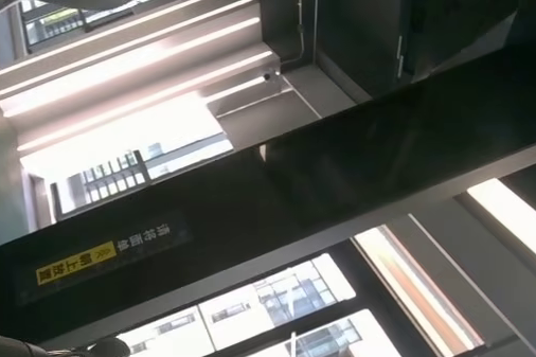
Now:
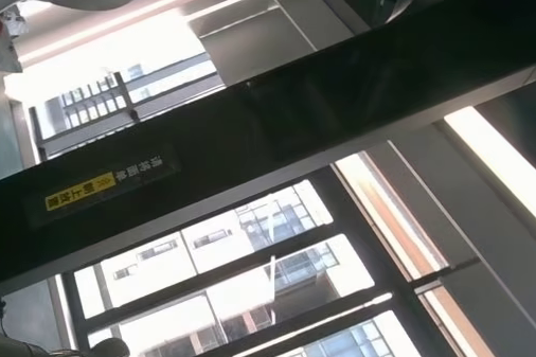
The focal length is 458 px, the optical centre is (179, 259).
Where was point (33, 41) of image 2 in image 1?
[57, 122]
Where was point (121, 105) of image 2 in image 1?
[140, 181]
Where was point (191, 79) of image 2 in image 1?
[208, 157]
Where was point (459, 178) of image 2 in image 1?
[486, 251]
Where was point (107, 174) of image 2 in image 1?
[107, 243]
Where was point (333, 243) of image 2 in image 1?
[355, 318]
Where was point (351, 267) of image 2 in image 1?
[375, 343]
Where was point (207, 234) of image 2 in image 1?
[225, 308]
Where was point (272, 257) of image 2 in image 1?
[293, 334]
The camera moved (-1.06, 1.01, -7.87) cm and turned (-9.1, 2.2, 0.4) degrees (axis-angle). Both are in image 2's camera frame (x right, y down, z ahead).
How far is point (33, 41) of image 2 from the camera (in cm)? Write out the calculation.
In image 1: (57, 122)
Lens distortion: small
With the camera's turn undone = (57, 122) rotated by (9.1, -2.2, -0.4) degrees = (28, 37)
Shift in x = 28 - 33 = -5 px, too small to triangulate
Depth: about 365.7 cm
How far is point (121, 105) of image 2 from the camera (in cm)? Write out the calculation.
In image 1: (140, 181)
Lens distortion: small
With the camera's turn undone = (140, 181) rotated by (9.1, -2.2, -0.4) degrees = (119, 103)
Shift in x = 119 - 121 = -2 px, too small to triangulate
Depth: about 373.8 cm
